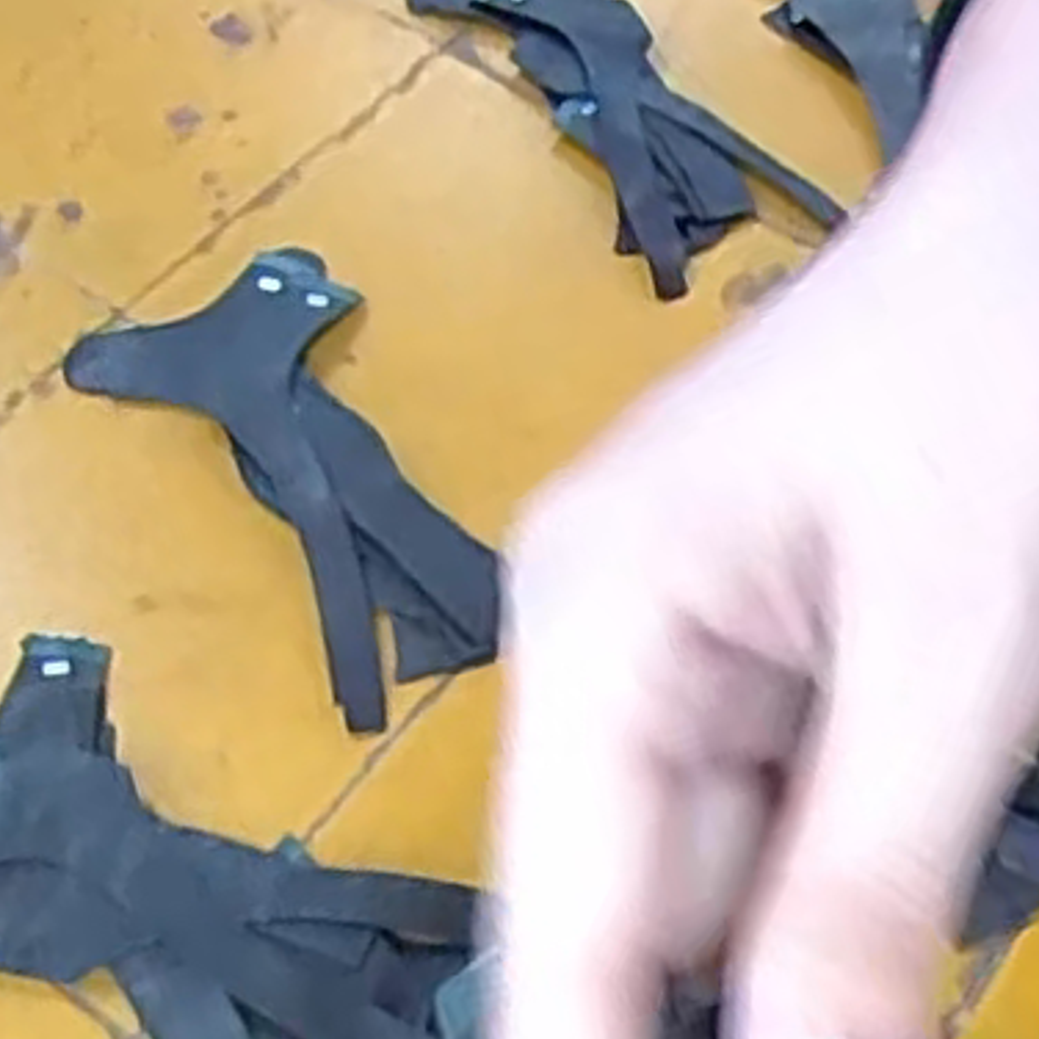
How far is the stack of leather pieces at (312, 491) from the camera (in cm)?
61.2
